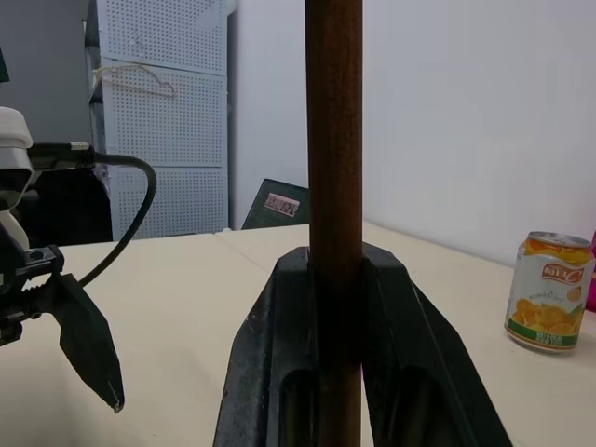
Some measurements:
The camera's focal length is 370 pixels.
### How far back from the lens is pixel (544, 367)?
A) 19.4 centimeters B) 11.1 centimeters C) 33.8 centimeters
C

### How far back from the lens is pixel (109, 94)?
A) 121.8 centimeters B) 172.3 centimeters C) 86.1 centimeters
A

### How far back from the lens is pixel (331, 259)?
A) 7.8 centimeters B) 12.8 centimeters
A

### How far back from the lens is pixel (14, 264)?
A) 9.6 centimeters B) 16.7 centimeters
B

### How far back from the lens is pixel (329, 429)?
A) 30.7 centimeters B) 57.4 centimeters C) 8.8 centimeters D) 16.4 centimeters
C

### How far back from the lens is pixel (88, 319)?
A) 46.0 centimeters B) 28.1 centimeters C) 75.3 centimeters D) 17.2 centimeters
D

